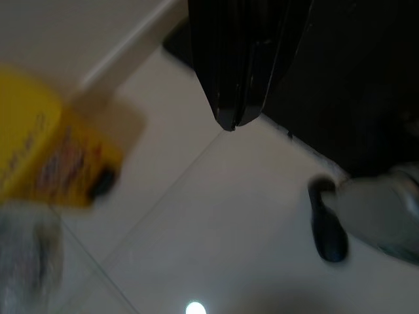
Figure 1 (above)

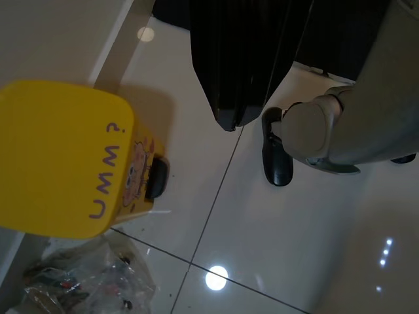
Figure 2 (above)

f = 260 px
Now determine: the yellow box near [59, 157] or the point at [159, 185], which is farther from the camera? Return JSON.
{"answer": "point at [159, 185]"}

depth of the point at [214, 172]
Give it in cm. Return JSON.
{"answer_cm": 62.8}

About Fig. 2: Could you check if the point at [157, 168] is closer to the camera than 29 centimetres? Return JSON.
{"answer": false}

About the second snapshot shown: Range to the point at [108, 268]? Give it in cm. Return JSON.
{"answer_cm": 54.8}

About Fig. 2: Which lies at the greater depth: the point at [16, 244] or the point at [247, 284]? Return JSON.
{"answer": "point at [247, 284]"}

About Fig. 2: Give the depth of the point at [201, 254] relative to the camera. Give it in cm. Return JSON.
{"answer_cm": 60.9}

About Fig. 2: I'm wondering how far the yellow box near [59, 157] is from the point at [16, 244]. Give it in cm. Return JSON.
{"answer_cm": 28.3}

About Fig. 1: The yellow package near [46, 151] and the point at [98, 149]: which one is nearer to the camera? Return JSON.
{"answer": "yellow package near [46, 151]"}

